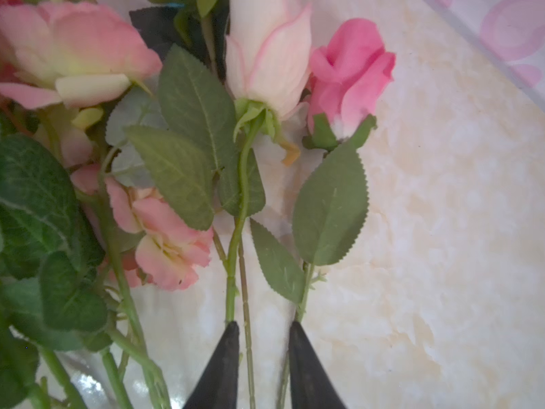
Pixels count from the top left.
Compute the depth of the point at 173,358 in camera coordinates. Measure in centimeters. 14.0 centimeters.
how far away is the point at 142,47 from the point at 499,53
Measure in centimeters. 30.7 centimeters.
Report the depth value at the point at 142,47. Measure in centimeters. 9.7 centimeters.
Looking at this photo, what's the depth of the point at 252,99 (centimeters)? 11.5 centimeters.
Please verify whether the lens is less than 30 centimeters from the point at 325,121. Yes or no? Yes.
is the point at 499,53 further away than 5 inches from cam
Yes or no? Yes.
